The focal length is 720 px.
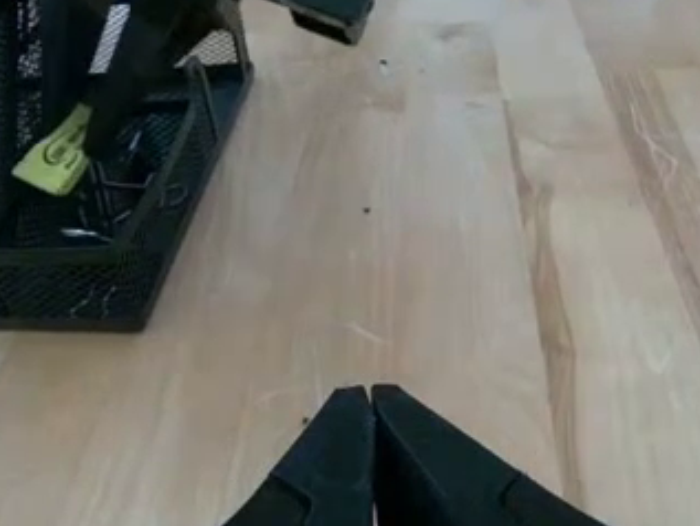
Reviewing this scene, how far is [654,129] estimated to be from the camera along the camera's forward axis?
31.4 centimetres

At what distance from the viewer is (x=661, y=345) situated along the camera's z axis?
22.3 centimetres

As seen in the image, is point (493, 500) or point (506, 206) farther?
point (506, 206)

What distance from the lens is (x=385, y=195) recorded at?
0.296 meters

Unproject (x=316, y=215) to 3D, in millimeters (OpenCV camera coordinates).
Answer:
(-14, -19, 290)

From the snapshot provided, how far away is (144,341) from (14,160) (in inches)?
3.43

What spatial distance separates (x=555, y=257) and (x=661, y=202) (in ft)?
0.171

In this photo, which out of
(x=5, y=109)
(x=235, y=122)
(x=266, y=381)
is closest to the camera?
(x=266, y=381)

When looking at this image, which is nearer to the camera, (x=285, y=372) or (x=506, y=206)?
(x=285, y=372)

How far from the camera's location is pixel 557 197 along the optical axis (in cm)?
28.4

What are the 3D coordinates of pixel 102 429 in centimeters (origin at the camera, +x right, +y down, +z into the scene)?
(-7.7, 5.2, 21.5)

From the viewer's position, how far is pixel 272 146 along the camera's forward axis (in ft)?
1.100

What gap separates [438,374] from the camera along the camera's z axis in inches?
8.71

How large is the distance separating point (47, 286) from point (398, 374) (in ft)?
0.413

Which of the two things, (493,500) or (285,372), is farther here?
(285,372)

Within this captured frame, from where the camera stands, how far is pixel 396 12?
444 millimetres

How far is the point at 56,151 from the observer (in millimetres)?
251

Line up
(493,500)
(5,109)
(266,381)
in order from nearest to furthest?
1. (493,500)
2. (266,381)
3. (5,109)

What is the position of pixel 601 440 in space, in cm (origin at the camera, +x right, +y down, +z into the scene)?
(6.8, 4.9, 19.8)

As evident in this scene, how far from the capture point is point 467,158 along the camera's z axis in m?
0.312

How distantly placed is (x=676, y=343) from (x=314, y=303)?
0.377 feet

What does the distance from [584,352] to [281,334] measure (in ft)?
0.314

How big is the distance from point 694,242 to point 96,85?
0.224 meters
